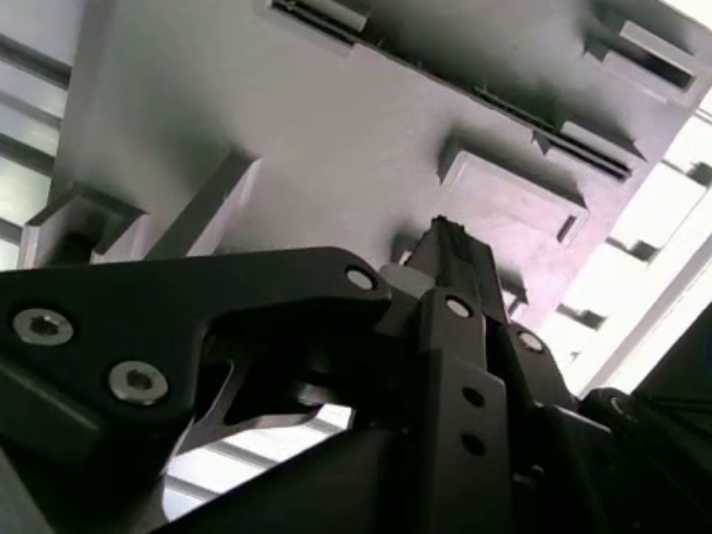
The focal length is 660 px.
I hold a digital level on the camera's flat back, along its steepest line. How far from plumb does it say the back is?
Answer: 61°
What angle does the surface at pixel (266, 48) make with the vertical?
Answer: 90°
